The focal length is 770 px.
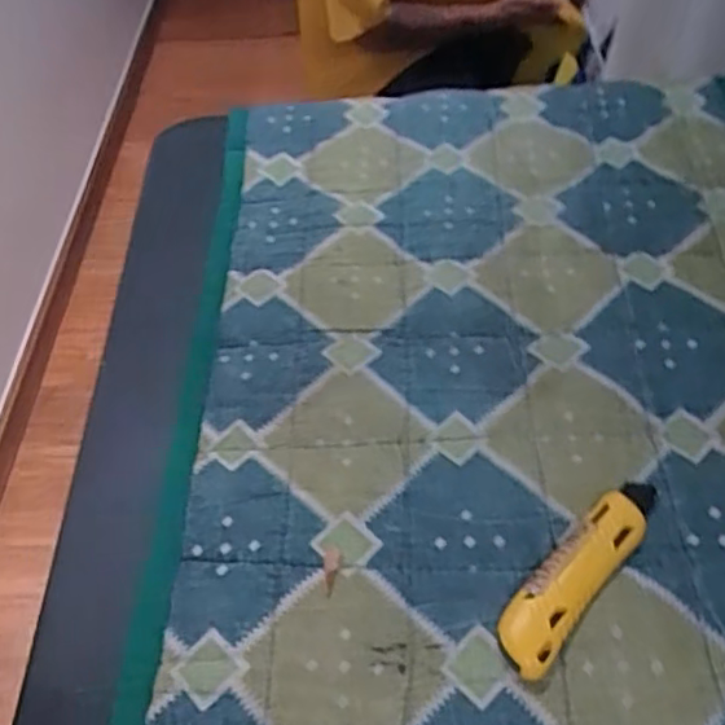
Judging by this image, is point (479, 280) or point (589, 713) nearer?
point (589, 713)

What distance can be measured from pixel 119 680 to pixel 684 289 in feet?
1.562

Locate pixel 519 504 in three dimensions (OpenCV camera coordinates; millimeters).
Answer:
(100, 90, 492)

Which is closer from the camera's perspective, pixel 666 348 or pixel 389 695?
pixel 389 695

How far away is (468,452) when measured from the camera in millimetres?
518

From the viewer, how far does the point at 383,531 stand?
484 mm

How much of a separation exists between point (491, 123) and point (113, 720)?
582mm

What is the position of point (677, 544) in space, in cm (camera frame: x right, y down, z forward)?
(18.9, 10.9, 46.4)

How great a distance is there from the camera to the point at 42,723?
0.433 meters

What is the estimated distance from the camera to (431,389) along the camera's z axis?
55.1 cm

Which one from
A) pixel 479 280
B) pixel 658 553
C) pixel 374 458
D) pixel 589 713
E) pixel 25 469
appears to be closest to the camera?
pixel 589 713

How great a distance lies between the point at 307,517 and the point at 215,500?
6.1 cm

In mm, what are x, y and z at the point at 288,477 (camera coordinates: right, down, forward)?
(-50, 76, 515)

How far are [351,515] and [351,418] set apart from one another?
7.5cm

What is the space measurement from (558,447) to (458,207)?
0.245m

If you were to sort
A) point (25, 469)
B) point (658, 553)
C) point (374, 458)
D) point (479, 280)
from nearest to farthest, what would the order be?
point (658, 553), point (374, 458), point (479, 280), point (25, 469)

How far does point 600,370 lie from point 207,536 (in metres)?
0.292

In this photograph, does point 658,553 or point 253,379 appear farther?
point 253,379

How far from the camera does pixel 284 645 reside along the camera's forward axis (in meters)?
0.438

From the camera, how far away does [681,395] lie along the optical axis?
1.750 ft

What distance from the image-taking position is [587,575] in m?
0.445

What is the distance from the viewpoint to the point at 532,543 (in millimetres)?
472

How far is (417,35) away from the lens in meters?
1.447
